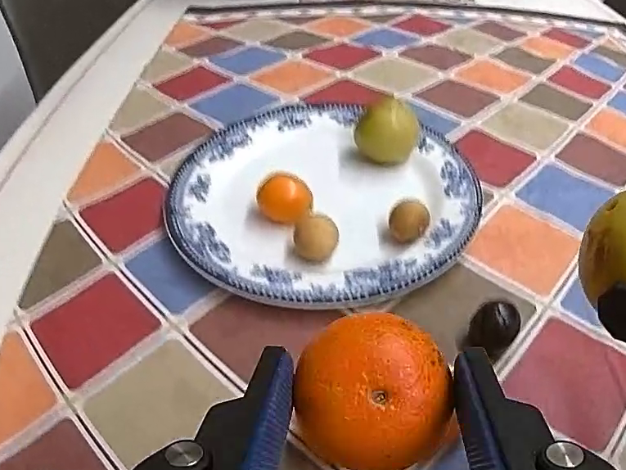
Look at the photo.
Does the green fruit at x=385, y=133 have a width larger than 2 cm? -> Yes.
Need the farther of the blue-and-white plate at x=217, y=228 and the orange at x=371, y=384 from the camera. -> The blue-and-white plate, I'd say.
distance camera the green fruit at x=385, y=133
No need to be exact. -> Roughly 35 cm.
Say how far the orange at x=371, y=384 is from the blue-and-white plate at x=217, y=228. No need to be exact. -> Straight line: 23 cm.
